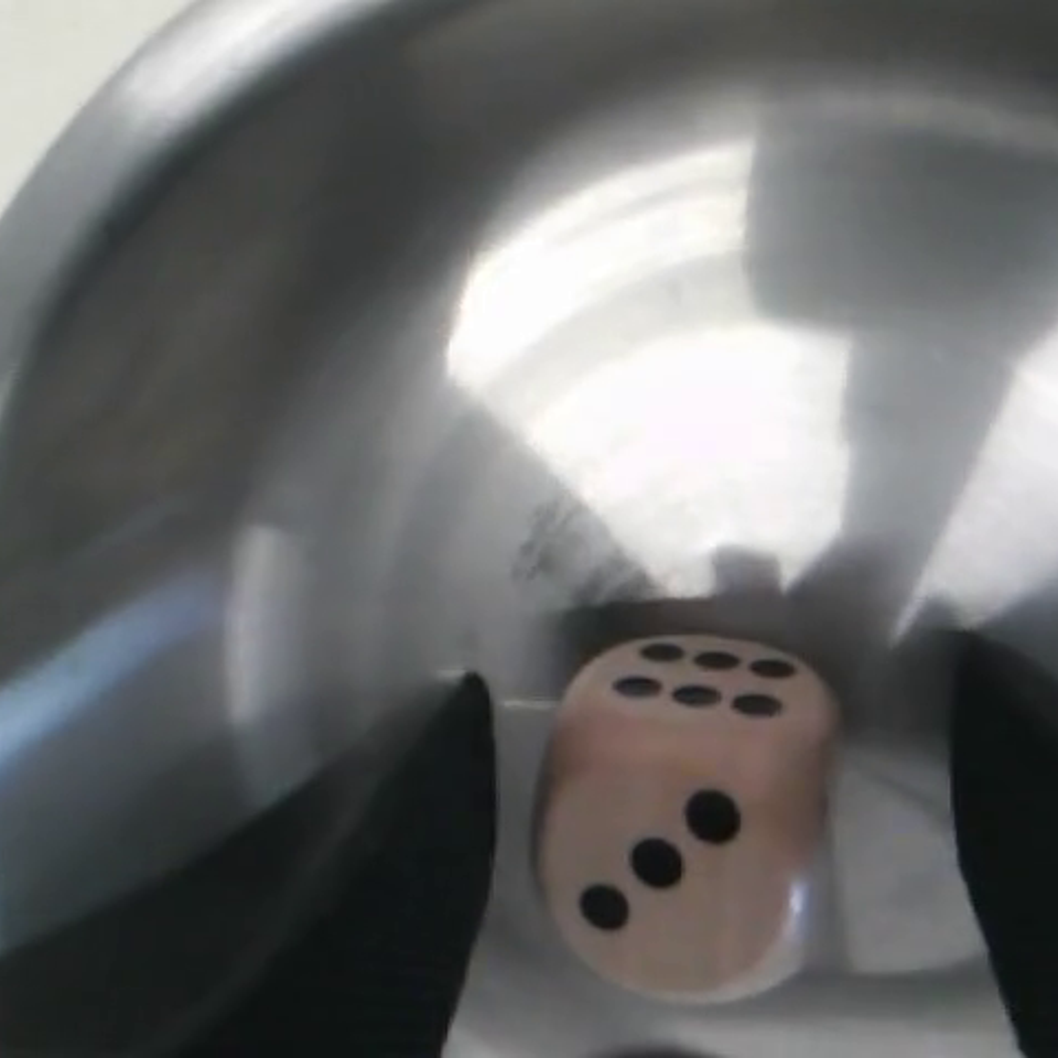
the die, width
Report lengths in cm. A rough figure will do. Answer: 3
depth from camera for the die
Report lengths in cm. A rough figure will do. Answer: 10
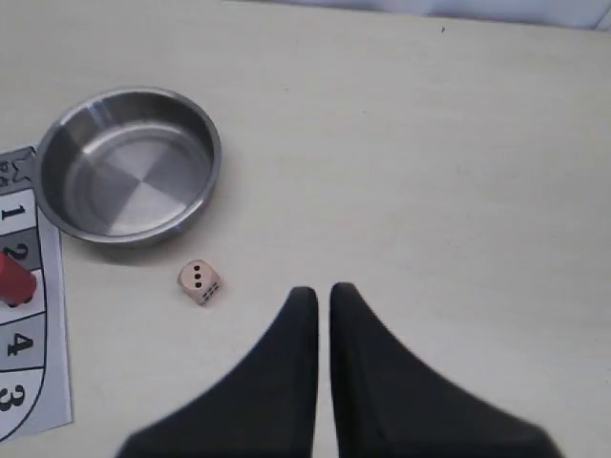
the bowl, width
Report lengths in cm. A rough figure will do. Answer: 18
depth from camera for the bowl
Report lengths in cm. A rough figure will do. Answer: 51
